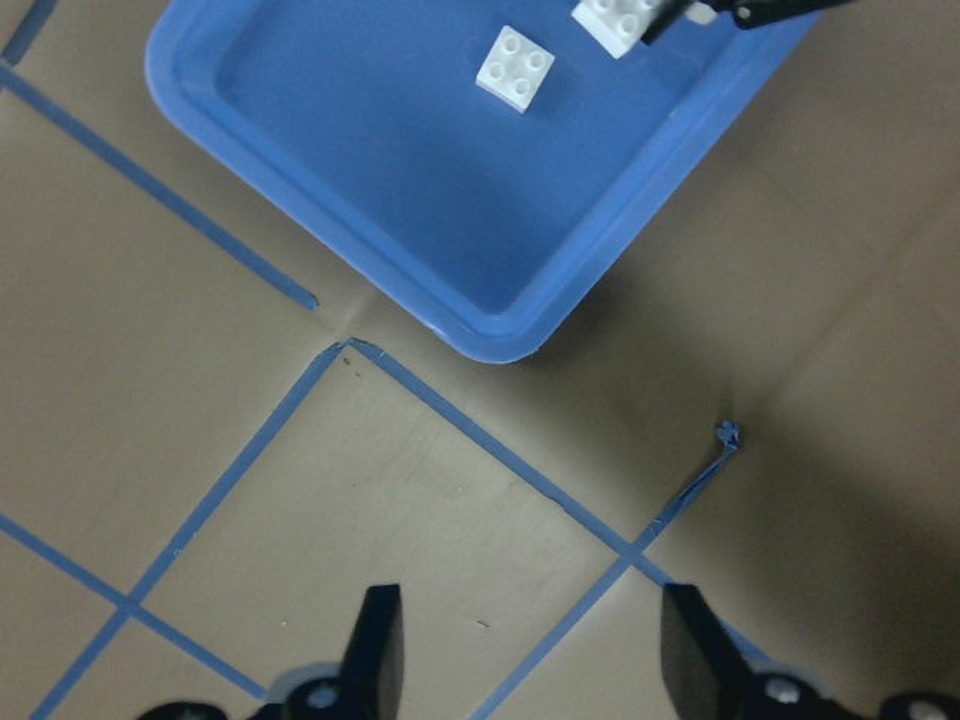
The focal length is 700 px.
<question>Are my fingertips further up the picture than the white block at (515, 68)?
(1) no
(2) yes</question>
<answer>(1)</answer>
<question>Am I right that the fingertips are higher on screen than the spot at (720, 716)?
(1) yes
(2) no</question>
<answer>(1)</answer>
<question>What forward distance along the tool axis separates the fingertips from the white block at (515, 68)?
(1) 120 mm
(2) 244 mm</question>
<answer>(2)</answer>
